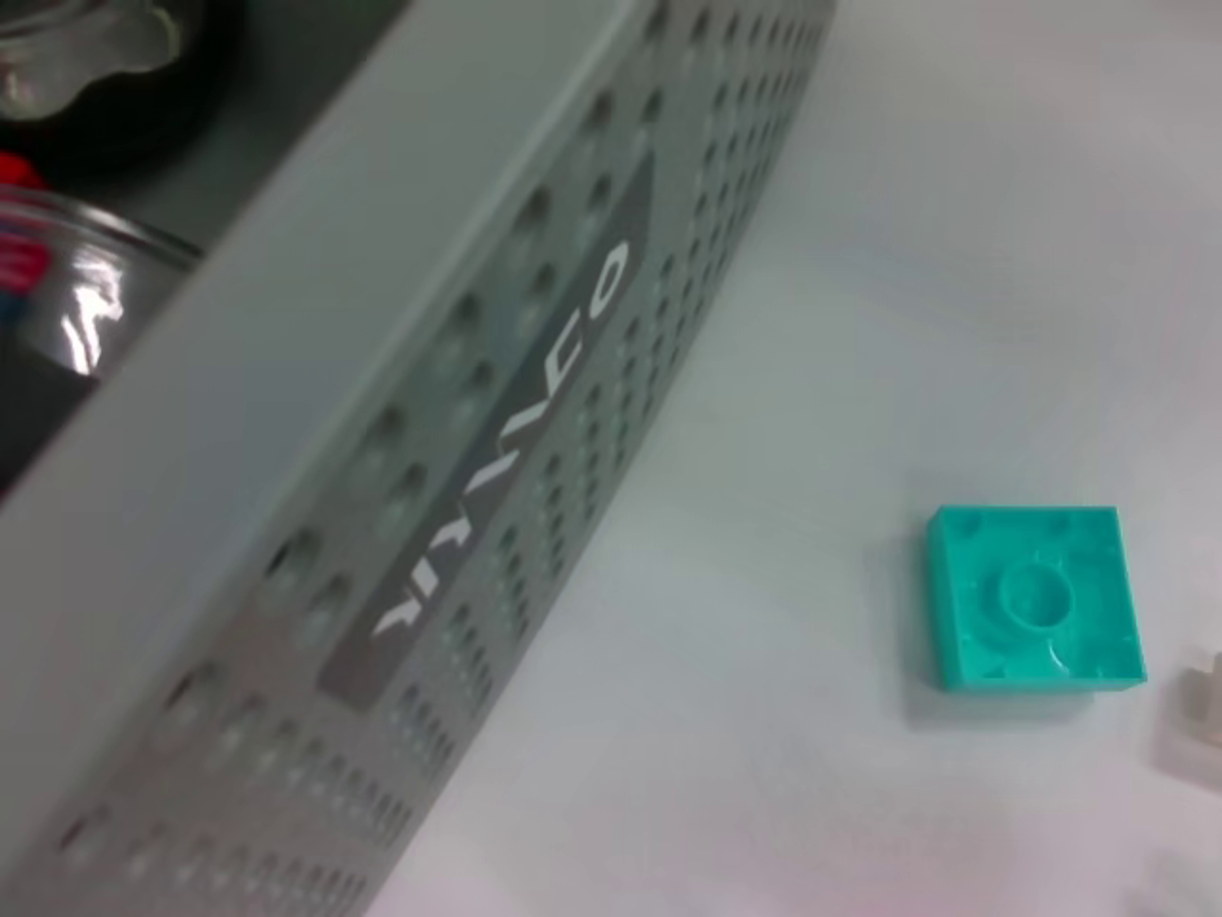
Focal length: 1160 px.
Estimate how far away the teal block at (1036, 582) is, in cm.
21.1
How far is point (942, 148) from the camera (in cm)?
24.6
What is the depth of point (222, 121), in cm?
23.9
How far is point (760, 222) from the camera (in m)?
0.237
